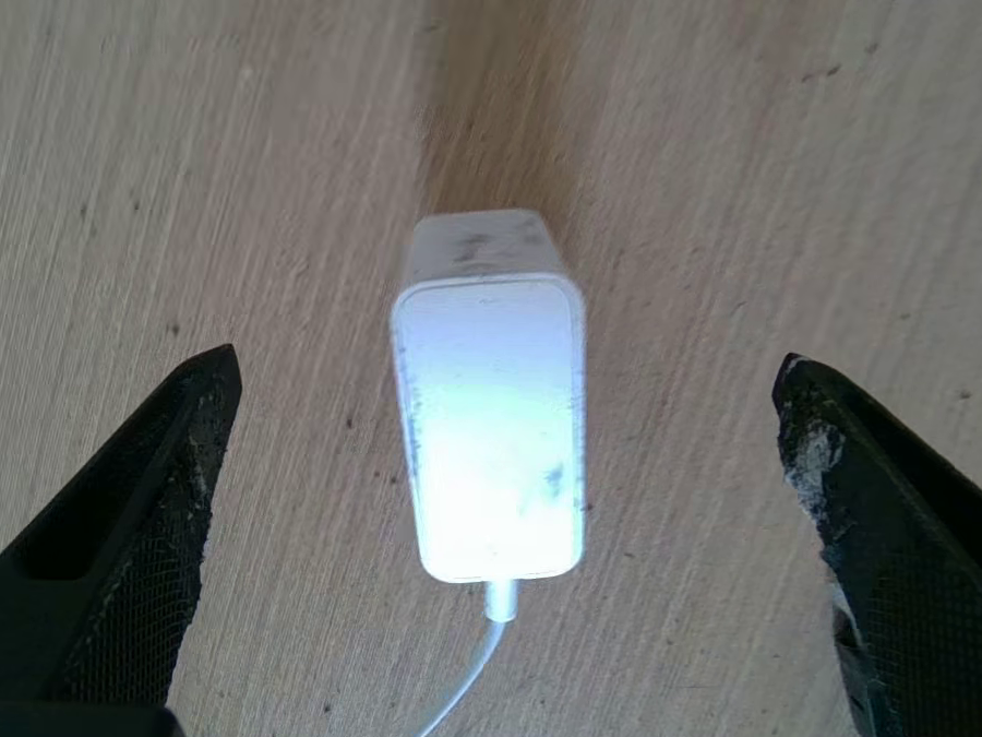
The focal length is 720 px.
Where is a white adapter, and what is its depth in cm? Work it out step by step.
Position in the image: (492, 426)
Opposite edges: (401, 422), (585, 412)
Size in pixels = sqrt((585 - 401)^2 + (422 - 412)^2) = 184 px
Real size ≈ 2.5 cm
Distance = focal length * real size / size in pixels = 720 * 2.5 / 184 = 9.8 cm
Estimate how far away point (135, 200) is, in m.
0.159
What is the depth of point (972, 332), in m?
0.155
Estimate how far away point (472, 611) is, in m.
0.172
